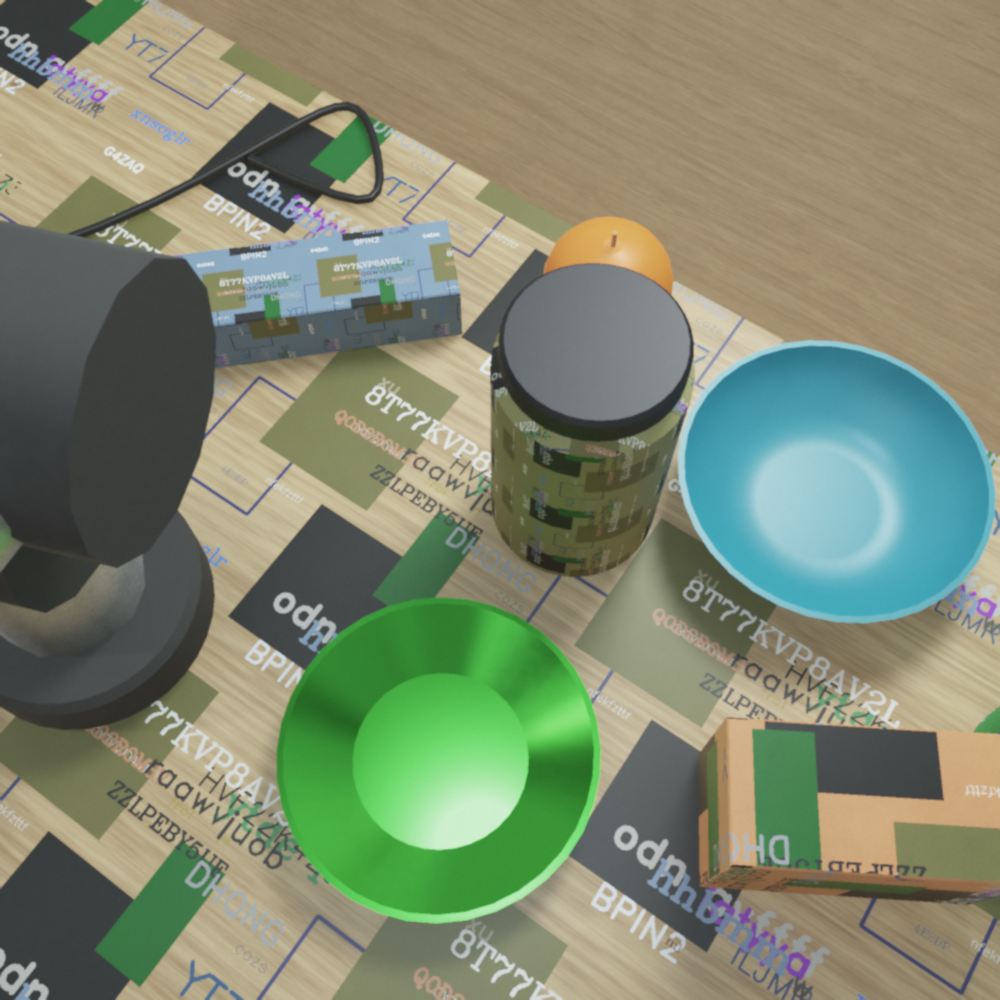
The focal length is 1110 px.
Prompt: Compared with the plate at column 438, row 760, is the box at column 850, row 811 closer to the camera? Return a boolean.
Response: true

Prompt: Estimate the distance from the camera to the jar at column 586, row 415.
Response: around 0.417 meters

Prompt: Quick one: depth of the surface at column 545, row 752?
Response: around 0.507 meters

